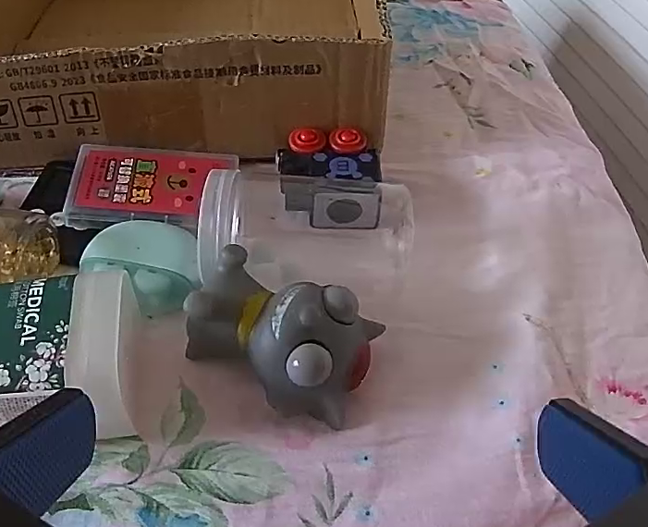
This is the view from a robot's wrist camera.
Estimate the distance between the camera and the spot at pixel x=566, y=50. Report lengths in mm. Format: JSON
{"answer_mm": 636}
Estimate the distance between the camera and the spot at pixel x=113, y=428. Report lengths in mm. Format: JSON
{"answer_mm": 243}
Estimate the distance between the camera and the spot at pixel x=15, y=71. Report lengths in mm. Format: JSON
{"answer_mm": 320}
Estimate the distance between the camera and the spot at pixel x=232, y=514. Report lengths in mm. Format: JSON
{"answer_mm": 239}
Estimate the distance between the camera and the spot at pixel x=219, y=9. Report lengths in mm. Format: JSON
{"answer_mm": 489}
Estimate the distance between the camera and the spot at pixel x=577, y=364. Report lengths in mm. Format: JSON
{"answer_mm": 286}
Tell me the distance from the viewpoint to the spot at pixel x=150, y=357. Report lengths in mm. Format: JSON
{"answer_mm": 287}
